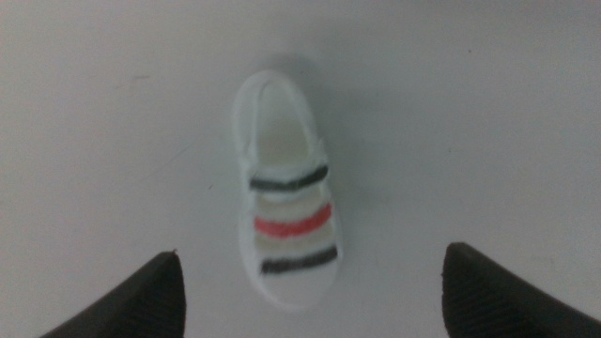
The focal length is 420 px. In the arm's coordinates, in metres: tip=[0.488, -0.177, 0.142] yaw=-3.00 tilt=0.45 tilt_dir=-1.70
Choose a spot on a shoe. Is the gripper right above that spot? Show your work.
Shoe: pixel (285, 225)
Spot straight below the gripper: (285, 232)
Gap right in the picture ≈ 0.000 m
Gap up in the picture ≈ 0.003 m
Picture right, in the arm's axes = (cos(yaw), sin(yaw)) = (cos(-3.00), sin(-3.00)) = (-0.990, -0.141)
Picture up, in the arm's axes = (-sin(yaw), cos(yaw)) = (0.141, -0.990)
Move = gap right × picture right + gap up × picture up = 0.000 × (-0.990, -0.141) + 0.003 × (0.141, -0.990) = (0.000, -0.003) m
New position = tip + move = (0.488, -0.177) + (0.000, -0.003) = (0.488, -0.180) m
Length of the move = √(0.000² + (-0.003)²) = 0.003 m
Lined up (within 0.02 m)? 0.003 < 0.02, so yes
